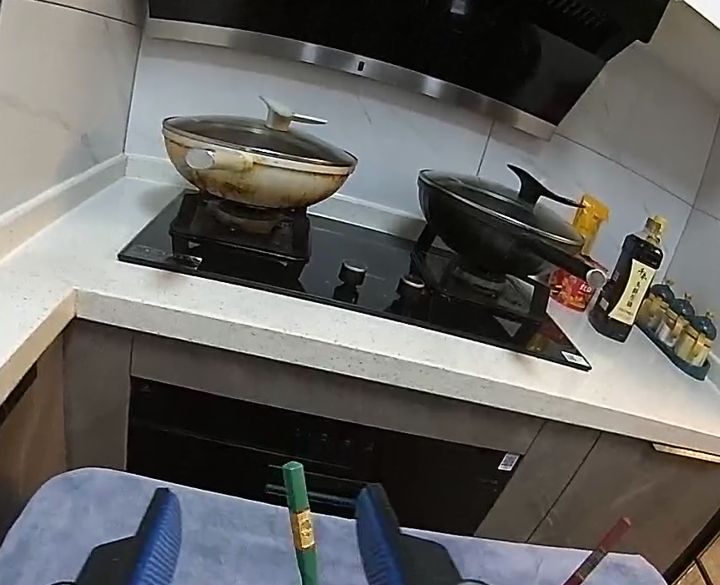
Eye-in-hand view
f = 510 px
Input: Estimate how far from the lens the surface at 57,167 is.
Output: around 719 millimetres
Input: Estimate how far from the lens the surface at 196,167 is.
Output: around 692 millimetres
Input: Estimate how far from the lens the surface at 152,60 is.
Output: around 980 millimetres
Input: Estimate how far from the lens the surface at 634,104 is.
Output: around 1116 millimetres
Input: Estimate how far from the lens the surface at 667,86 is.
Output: around 1099 millimetres
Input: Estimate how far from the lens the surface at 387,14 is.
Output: around 892 millimetres
